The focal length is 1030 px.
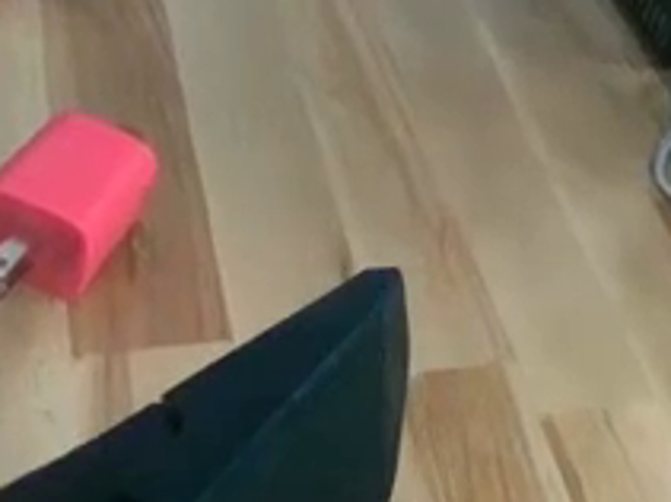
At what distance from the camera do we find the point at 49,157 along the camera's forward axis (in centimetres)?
30.8

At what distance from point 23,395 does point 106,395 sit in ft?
0.065

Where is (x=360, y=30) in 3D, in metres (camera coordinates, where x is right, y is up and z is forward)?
(0.011, 0.092, 0.435)

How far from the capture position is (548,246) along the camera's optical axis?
1.239 feet

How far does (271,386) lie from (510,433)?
253 millimetres

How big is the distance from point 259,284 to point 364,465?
24.6 centimetres

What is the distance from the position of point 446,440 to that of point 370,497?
0.739ft

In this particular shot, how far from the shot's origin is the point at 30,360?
1.004 ft

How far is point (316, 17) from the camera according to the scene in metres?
0.432

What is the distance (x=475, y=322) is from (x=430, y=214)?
0.158ft

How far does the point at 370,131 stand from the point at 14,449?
168mm

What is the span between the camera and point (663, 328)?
0.364 metres

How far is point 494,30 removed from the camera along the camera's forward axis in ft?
1.509

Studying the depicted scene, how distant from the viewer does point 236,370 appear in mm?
85

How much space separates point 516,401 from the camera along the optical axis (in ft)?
1.082

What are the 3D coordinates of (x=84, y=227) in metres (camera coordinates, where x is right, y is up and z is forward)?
(-0.064, 0.007, 0.298)

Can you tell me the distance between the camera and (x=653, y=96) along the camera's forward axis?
0.457 metres

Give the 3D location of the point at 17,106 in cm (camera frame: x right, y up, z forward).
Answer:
(-9.9, 4.8, 36.3)
